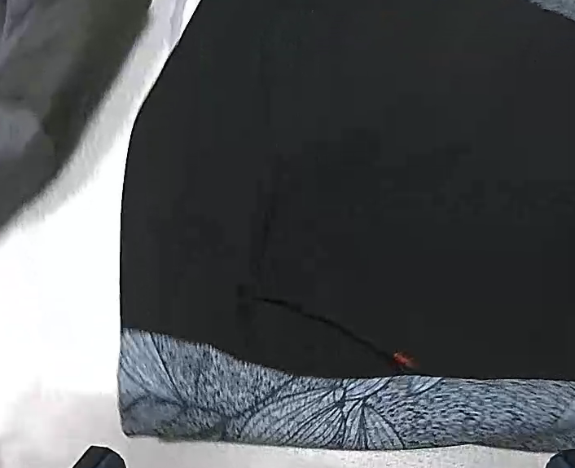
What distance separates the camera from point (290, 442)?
215mm

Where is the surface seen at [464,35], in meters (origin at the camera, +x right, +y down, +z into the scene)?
(0.108, -0.129, 0.289)

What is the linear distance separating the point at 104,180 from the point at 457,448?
0.768ft

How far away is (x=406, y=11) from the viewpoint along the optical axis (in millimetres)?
291

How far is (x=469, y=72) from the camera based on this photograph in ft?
0.92

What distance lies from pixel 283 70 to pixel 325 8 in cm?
5.7

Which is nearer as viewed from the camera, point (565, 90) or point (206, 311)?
point (206, 311)

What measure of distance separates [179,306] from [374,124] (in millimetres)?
136

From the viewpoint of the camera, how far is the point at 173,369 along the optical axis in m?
0.22

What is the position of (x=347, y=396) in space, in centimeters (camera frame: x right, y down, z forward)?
(2.7, 7.3, 21.8)

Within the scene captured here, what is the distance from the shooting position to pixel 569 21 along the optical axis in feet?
1.02

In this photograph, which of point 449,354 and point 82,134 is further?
point 82,134

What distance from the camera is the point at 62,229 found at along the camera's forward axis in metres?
0.25

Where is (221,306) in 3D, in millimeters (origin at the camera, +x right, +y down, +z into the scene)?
(-30, 33, 229)

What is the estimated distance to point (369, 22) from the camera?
11.26 inches

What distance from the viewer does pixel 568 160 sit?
0.26 m

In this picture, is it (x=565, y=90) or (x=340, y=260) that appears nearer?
(x=340, y=260)

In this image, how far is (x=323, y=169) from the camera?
250 millimetres

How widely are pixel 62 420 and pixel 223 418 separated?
0.315 ft

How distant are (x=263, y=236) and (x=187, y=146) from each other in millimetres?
62
